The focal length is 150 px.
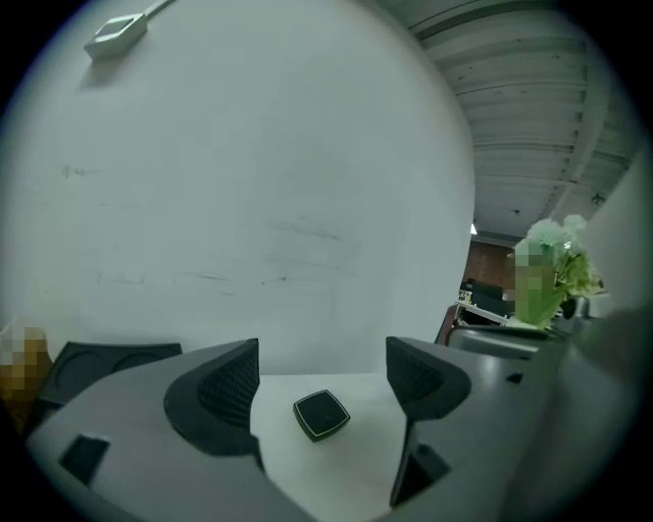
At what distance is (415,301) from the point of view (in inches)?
22.15

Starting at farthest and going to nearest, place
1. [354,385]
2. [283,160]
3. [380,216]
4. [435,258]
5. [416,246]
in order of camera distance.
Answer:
[435,258] → [416,246] → [380,216] → [354,385] → [283,160]

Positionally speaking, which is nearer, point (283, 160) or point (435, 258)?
point (283, 160)

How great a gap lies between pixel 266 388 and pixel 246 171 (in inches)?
13.86

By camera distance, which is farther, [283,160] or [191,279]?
[283,160]

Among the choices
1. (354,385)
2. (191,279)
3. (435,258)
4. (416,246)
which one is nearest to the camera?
(191,279)

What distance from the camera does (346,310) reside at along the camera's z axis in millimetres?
350

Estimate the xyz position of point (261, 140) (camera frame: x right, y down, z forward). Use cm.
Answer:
(-9.9, -18.6, 18.8)

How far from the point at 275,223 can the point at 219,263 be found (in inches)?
4.04

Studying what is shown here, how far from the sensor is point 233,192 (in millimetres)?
187

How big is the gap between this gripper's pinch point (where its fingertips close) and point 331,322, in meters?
0.24

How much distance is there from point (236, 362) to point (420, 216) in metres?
0.58

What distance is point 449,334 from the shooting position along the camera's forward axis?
0.10 m

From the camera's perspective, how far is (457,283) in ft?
3.27

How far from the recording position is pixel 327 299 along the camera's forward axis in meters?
0.31

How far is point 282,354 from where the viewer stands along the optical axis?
0.914ft

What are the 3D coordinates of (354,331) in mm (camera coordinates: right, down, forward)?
(73, 185, 384)

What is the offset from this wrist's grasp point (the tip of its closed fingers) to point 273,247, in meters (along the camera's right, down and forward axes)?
(-0.092, -0.077, 0.125)

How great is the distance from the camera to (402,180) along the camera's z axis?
0.38m

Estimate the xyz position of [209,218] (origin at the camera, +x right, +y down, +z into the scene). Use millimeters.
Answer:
(-161, -60, 177)

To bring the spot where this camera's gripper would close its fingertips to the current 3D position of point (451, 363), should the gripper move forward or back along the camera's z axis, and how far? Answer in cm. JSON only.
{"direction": "back", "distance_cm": 6.7}

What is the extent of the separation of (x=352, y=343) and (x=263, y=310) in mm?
268

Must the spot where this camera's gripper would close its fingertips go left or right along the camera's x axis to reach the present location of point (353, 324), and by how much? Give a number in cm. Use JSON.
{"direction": "right", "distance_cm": 6.0}

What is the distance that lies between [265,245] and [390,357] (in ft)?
0.71

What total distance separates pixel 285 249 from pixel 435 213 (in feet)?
1.97

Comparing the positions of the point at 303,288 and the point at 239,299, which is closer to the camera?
the point at 239,299

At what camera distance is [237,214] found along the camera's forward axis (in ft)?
0.65
